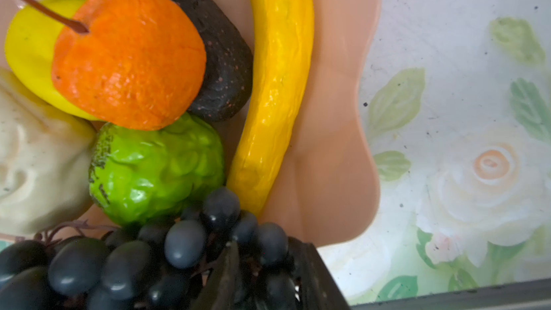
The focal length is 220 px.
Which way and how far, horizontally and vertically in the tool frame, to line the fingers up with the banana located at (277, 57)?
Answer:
It's 6 mm right and 68 mm up in the gripper's frame.
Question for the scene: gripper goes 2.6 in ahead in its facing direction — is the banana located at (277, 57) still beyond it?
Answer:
No.
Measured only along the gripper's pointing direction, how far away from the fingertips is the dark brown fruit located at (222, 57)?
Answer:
I'd say 58 mm.
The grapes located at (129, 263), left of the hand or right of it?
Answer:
left
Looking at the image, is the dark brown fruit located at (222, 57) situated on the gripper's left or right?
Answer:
That's left.
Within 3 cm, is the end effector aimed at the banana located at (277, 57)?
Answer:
No.
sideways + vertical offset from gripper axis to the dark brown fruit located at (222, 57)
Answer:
You'd move 23 mm left and 67 mm up.
